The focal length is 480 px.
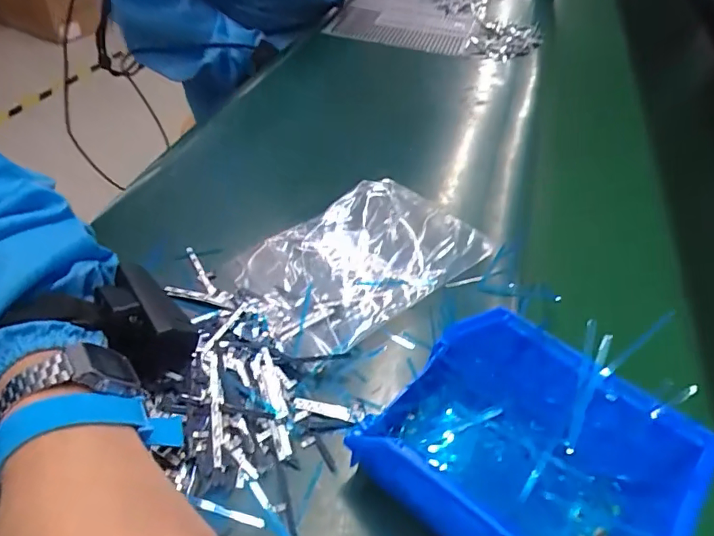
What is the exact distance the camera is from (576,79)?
3.574 feet

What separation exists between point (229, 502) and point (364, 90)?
779 millimetres

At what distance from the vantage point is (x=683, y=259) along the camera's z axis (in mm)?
985

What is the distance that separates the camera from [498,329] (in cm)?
27.2

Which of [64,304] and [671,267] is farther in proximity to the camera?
[671,267]

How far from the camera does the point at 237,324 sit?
33.7 centimetres

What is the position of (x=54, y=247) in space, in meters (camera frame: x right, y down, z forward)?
(-0.173, -0.012, 0.274)

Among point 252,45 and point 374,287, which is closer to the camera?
point 374,287

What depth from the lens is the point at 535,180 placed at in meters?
1.15

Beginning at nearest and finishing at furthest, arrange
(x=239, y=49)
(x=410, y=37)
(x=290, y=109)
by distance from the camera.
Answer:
(x=239, y=49) → (x=410, y=37) → (x=290, y=109)

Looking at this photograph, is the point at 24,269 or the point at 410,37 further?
the point at 410,37

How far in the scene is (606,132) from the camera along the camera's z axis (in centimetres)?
106.1

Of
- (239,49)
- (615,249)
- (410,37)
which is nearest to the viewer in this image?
(239,49)

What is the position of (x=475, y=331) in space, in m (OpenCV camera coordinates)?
(0.070, 0.038, 0.283)

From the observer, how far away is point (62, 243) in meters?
0.28

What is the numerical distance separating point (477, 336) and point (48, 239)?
0.26m

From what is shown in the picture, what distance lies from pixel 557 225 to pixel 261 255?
3.218ft

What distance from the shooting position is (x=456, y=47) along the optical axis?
2.457 feet

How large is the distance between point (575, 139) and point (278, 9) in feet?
2.32

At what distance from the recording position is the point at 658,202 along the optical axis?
0.97m

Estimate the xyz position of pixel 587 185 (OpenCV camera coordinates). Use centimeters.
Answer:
(53.0, -18.9, 110.4)

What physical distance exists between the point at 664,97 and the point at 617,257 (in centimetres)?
38.3

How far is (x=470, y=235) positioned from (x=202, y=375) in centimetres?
24.0
